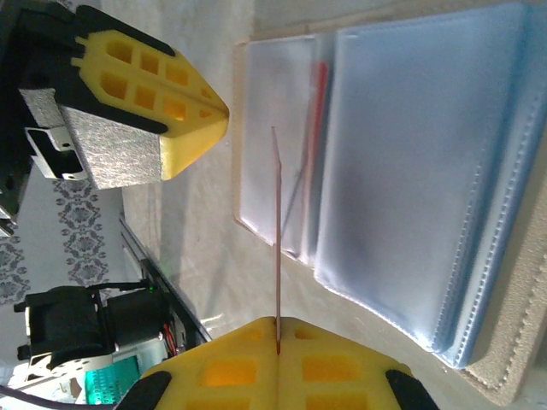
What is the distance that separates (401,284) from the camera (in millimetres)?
109

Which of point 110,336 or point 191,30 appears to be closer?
point 191,30

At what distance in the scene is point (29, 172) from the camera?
139 mm

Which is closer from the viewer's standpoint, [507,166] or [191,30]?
[507,166]

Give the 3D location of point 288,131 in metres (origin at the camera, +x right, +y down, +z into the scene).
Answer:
(0.007, -0.035, 0.150)

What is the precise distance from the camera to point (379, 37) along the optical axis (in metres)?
0.105

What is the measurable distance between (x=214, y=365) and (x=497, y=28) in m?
0.099

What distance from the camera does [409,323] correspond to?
0.357ft

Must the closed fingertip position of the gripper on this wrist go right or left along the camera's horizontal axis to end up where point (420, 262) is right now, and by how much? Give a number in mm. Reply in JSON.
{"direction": "right", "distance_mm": 44}

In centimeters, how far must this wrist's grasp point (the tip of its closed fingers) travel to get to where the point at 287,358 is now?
2.5

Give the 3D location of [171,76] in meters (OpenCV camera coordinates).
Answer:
(-0.045, -0.059, 0.148)

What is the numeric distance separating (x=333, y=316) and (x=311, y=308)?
0.016m

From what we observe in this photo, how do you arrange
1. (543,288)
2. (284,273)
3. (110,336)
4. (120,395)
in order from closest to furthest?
(543,288), (284,273), (110,336), (120,395)

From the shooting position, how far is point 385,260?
4.47 inches

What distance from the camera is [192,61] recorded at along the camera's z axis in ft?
0.813

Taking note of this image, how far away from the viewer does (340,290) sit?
0.438ft

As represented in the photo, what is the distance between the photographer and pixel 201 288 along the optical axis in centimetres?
30.7

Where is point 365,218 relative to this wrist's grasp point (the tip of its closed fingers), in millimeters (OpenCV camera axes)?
(32, -32, 25)

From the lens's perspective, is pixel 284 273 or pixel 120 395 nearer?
pixel 284 273

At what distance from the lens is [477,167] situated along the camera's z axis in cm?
8.4

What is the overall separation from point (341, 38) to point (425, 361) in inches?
4.61

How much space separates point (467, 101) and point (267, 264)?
139 mm

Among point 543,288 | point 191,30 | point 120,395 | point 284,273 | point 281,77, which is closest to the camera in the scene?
point 543,288

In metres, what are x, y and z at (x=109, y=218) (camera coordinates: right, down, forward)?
(-0.324, 0.019, 0.661)

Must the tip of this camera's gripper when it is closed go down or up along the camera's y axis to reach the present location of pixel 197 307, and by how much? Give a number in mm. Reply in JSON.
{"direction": "down", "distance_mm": 60}

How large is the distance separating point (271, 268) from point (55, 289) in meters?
0.294

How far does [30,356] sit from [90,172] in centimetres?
27.4
